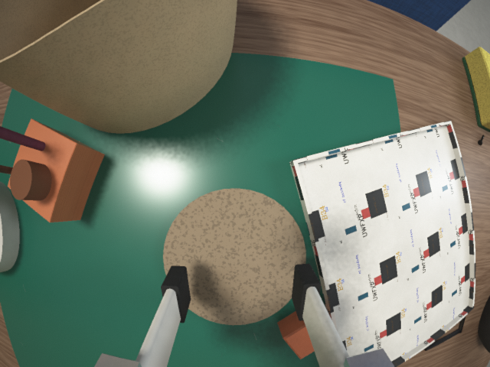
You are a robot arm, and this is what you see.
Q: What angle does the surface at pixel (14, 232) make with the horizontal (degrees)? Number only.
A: 90
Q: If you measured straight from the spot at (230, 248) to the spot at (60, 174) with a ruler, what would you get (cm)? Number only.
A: 12.9
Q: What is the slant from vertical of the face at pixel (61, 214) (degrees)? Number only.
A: 0
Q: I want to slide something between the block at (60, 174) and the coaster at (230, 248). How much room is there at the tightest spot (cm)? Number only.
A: 7.6
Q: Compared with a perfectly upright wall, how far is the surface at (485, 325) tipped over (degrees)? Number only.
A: 23
